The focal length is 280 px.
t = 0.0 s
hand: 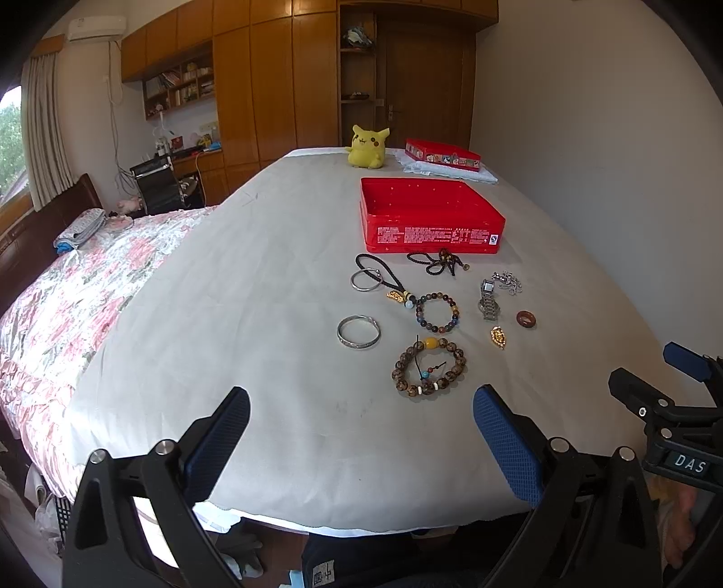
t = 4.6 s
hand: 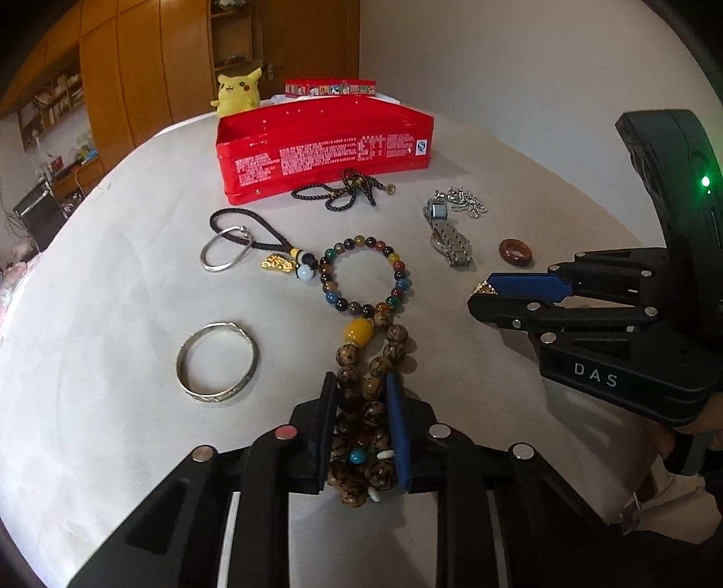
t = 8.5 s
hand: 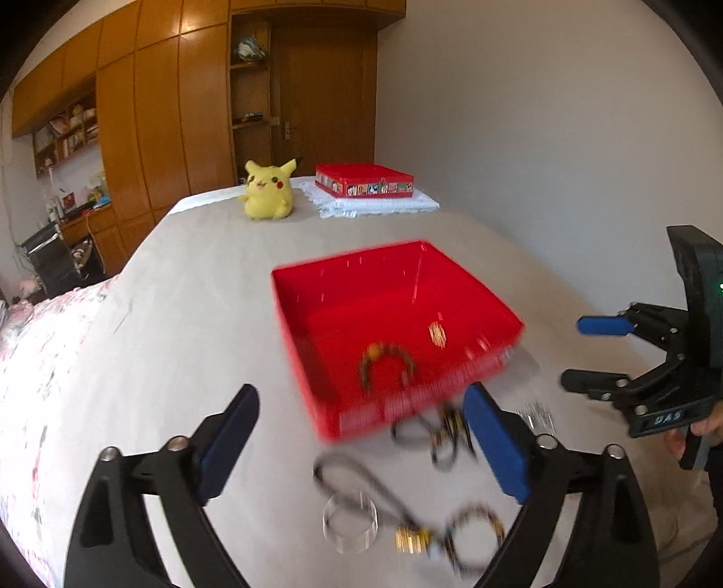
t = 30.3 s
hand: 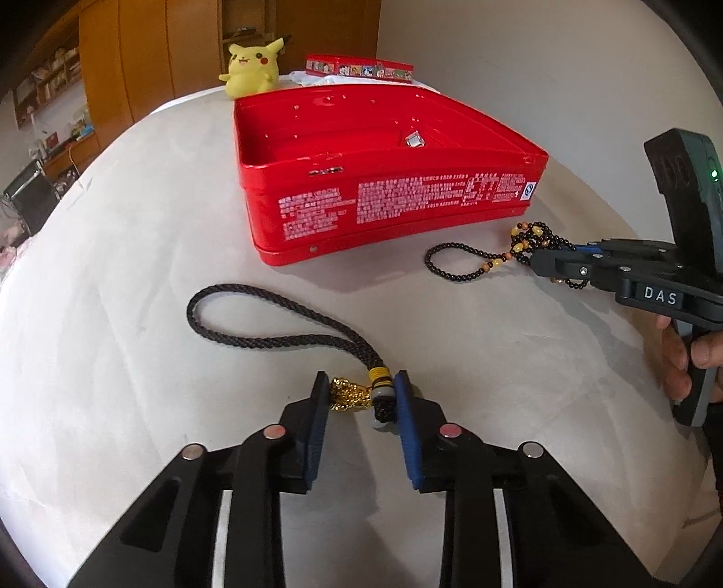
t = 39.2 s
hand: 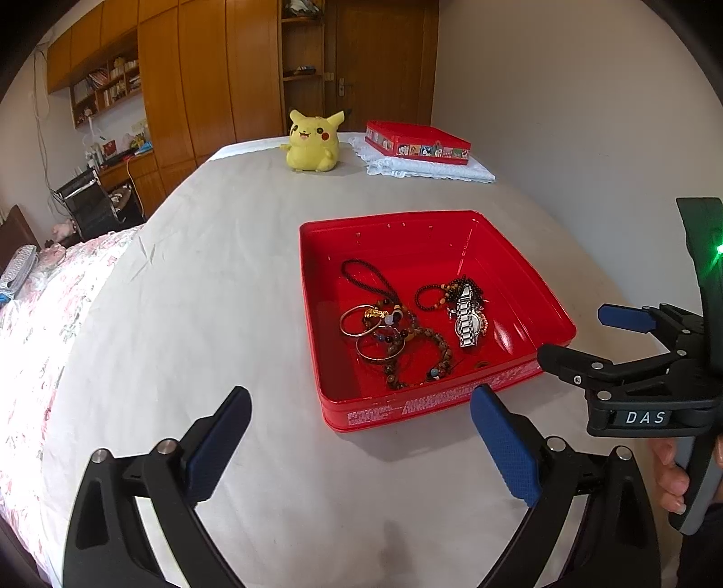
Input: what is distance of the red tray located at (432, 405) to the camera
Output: 216 mm.
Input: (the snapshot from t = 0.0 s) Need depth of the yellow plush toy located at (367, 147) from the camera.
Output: 826 mm.
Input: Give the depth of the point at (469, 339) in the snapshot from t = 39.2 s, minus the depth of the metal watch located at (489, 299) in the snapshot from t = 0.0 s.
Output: -84 mm.
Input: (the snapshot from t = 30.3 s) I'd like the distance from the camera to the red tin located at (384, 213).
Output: 164 mm.
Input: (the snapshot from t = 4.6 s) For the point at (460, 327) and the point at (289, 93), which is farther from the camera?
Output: The point at (289, 93).
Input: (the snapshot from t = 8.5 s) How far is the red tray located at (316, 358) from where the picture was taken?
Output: 328 mm.
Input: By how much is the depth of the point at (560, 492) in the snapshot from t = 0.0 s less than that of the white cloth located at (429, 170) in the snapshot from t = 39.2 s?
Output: 564 mm.
